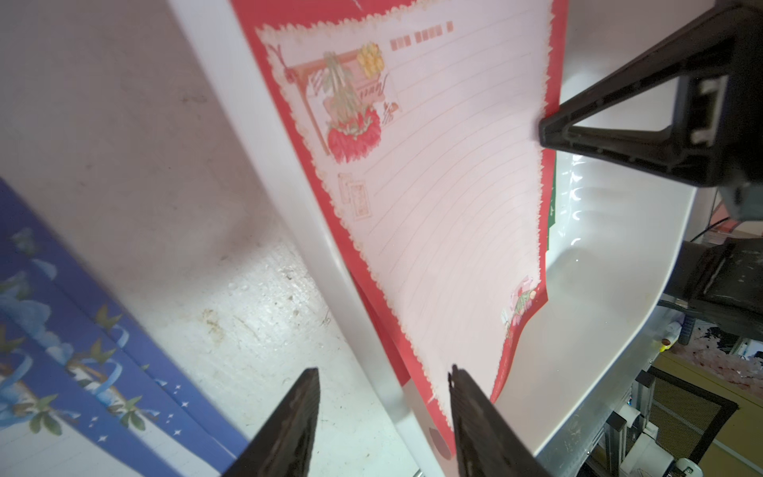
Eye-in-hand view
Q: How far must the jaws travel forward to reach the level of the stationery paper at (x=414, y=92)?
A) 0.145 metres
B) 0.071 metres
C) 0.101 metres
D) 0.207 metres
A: B)
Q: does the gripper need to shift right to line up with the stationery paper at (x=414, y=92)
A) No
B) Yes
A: B)
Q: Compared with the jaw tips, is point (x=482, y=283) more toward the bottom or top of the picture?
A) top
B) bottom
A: A)
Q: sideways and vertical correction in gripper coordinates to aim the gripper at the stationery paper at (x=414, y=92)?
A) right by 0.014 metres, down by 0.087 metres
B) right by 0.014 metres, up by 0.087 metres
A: B)
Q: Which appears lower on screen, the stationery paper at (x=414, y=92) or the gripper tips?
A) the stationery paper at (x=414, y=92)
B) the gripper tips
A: B)
